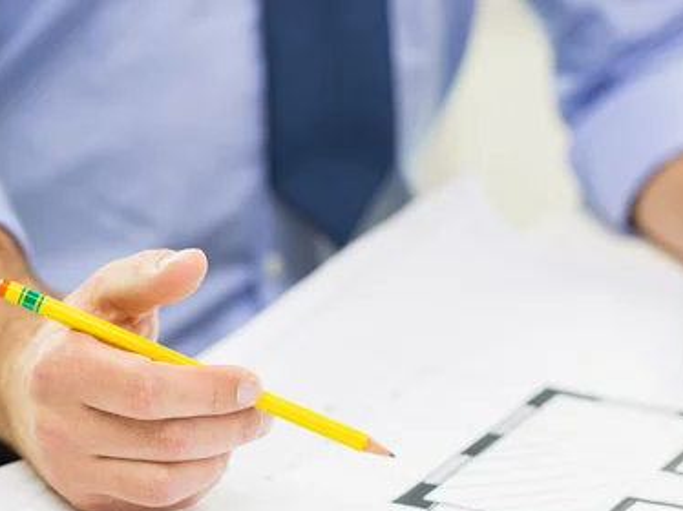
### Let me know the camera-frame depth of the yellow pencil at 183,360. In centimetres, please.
Approximately 99.7 centimetres.

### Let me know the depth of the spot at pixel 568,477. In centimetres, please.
Approximately 105.8 centimetres.

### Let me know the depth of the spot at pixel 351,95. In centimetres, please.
Approximately 138.0 centimetres.

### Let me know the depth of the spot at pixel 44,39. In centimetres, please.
Approximately 131.3 centimetres.

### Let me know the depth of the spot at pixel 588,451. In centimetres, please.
Approximately 108.4 centimetres.

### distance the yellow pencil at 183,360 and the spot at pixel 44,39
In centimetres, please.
37.6 centimetres

